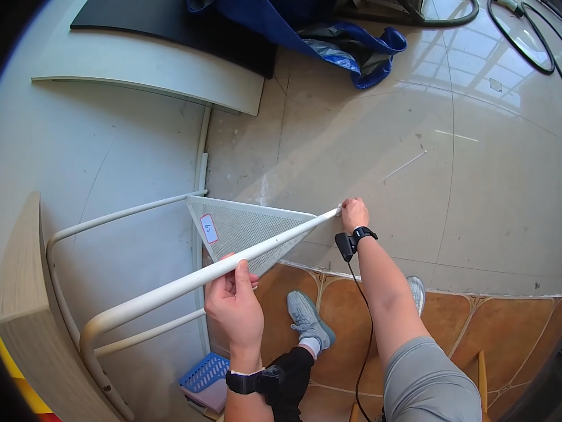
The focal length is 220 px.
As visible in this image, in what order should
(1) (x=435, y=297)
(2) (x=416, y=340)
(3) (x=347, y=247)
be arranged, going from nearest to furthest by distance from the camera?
(2) (x=416, y=340), (3) (x=347, y=247), (1) (x=435, y=297)

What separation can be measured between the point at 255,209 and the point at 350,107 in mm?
450

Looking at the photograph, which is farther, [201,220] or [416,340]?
[201,220]

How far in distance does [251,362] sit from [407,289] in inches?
10.95

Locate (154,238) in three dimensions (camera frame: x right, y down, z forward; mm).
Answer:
(-548, 113, 810)

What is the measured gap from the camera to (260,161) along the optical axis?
0.79 meters

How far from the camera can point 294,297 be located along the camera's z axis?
28.57 inches

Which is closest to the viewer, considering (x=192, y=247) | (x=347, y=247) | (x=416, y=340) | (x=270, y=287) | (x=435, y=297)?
(x=416, y=340)

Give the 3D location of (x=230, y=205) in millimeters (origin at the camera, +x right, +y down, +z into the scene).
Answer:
(-160, -18, 669)

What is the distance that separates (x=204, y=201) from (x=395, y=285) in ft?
2.06

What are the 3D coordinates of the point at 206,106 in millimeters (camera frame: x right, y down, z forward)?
(-339, -463, 846)

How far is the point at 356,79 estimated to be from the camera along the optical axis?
552 millimetres

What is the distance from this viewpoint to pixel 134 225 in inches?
29.12

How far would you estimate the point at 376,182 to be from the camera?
0.63 meters

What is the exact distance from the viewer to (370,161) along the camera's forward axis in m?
0.63

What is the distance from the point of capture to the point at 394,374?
0.19m

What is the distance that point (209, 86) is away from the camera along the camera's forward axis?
59.4 centimetres

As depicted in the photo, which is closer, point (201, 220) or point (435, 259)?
point (435, 259)

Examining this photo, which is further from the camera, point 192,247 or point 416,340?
point 192,247

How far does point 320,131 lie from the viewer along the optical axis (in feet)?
2.24

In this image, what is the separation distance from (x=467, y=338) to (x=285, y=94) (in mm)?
1174

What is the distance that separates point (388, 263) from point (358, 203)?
0.753ft

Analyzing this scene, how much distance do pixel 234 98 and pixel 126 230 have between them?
66.6 centimetres
